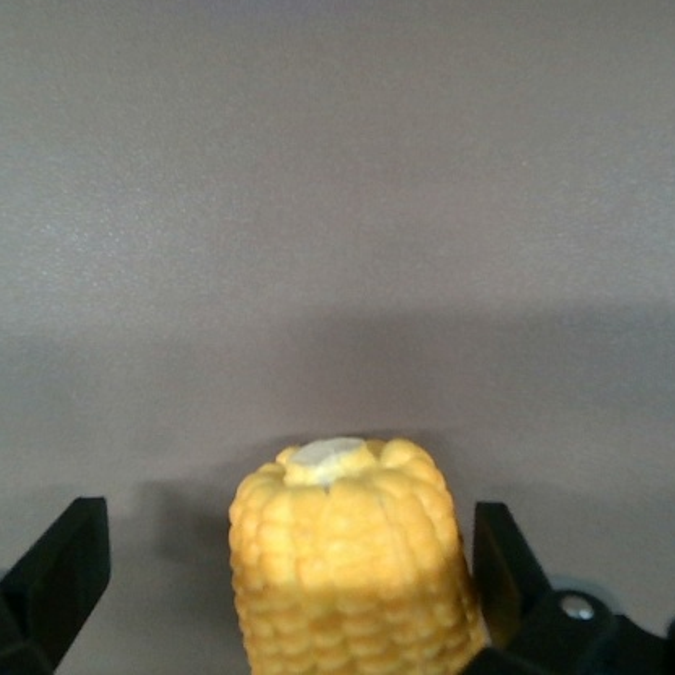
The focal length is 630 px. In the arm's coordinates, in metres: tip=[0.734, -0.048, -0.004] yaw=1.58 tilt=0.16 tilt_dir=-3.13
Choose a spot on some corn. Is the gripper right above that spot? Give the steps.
Corn: pixel (346, 557)
Where the gripper would land: (297, 516)
Gap right in the picture ≈ 0.012 m
Gap up in the picture ≈ 0.004 m
Picture right, in the arm's axes = (cos(yaw), sin(yaw)) = (cos(1.58), sin(1.58)) = (-0.009, 1.000)
Picture up, in the arm's axes = (-sin(yaw), cos(yaw)) = (-1.000, -0.009)
Move = gap right × picture right + gap up × picture up = 0.012 × (-0.009, 1.000) + 0.004 × (-1.000, -0.009) = (-0.004, 0.012) m
Goal = tip + move = (0.734, -0.048) + (-0.004, 0.012) = (0.730, -0.036) m
Length of the move = √((-0.004)² + 0.012²) = 0.013 m
Lined up (within 0.02 m)? 0.013 < 0.02, so yes
